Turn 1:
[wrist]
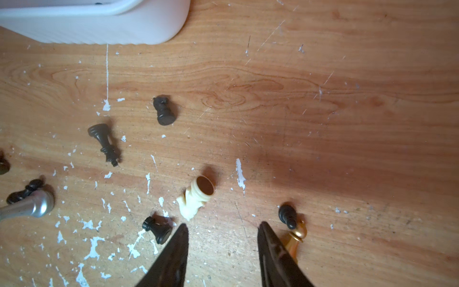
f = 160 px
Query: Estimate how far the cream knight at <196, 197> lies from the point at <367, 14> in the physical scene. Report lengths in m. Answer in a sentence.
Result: In the real scene, the point at <367, 14> and the cream knight at <196, 197> are separated by 0.221 m, point to point.
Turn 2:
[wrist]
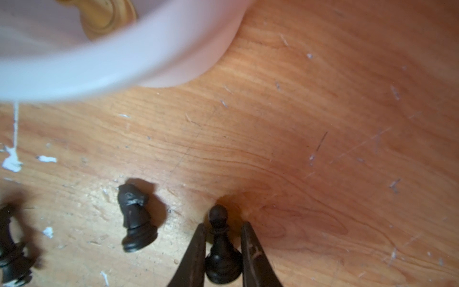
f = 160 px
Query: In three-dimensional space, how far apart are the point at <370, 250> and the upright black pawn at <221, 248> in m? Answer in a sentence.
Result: Between the point at <370, 250> and the upright black pawn at <221, 248>, the distance is 0.096 m.
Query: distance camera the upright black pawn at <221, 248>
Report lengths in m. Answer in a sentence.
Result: Relative to the camera, the upright black pawn at <221, 248> sits at a depth of 0.083 m.
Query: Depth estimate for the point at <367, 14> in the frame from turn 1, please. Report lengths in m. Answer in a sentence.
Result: The distance between the lens and the point at <367, 14> in the frame from turn 1 is 0.147 m.
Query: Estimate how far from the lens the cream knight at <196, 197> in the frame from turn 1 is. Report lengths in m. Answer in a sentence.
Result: In camera coordinates, the cream knight at <196, 197> in the frame from turn 1 has a depth of 0.148 m.
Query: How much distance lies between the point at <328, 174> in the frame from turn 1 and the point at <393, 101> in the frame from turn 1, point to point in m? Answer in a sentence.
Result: In the real scene, the point at <328, 174> in the frame from turn 1 and the point at <393, 101> in the frame from turn 1 are separated by 0.081 m, point to point.
